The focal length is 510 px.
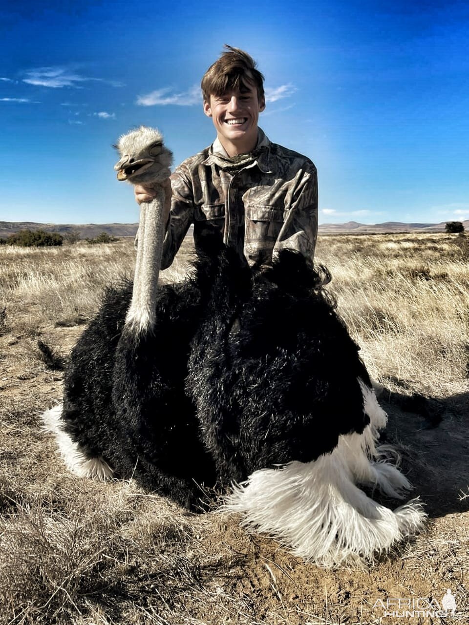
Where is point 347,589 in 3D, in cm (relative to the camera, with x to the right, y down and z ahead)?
(47, 115, 210)

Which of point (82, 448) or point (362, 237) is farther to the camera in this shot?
point (362, 237)

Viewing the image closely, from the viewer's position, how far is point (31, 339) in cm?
581

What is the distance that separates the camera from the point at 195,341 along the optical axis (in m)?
2.36

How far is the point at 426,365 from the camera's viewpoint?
4812 millimetres

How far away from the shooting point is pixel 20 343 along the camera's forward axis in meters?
5.66

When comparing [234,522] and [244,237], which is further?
[244,237]

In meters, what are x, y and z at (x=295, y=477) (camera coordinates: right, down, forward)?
(0.26, 0.72, 2.19)

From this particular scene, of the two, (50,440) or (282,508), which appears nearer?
(282,508)

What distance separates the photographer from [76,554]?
2074 mm

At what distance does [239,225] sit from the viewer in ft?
11.0

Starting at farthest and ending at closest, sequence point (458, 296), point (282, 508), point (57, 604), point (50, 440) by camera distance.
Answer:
point (458, 296), point (50, 440), point (282, 508), point (57, 604)

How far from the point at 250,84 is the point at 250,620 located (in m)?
2.80

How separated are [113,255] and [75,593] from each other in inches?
634

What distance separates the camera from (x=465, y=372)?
4.65 metres

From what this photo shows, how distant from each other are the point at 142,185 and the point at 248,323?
835 millimetres

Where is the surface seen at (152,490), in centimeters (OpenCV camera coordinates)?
(-43, 93, 264)

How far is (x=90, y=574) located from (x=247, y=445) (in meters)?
0.82

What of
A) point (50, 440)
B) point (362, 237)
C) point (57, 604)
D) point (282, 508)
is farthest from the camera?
point (362, 237)

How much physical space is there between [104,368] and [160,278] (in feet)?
21.7

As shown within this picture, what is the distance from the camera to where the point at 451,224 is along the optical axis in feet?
140

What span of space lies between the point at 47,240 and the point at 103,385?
90.8 ft

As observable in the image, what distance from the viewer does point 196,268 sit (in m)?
2.54
